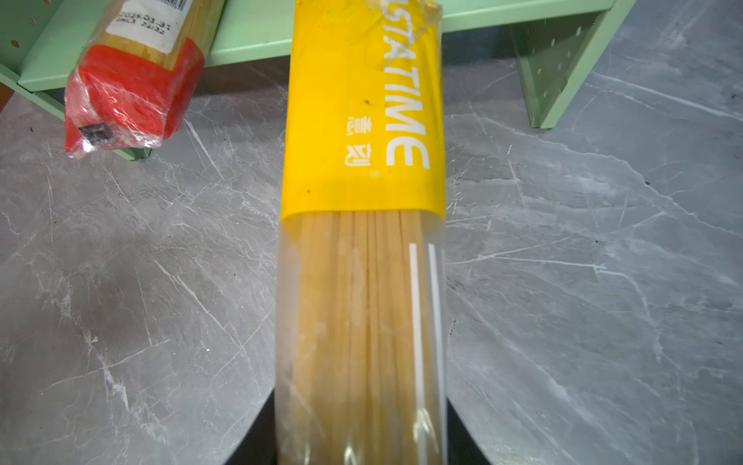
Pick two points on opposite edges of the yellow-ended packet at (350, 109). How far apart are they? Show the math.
Actual size ≈ 7.1 cm
Edge pixels: (288, 109), (442, 109)
Size in the image = 442 - 288 = 154 px
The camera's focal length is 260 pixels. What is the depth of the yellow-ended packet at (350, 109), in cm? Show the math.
Distance = focal length * actual size / size in the image = 260 * 7.1 / 154 = 12.0 cm
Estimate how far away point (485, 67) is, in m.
0.313
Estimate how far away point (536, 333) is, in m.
0.210
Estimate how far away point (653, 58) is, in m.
0.277
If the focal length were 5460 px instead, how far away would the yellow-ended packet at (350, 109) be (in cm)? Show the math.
Distance = focal length * actual size / size in the image = 5460 * 7.1 / 154 = 251.7 cm
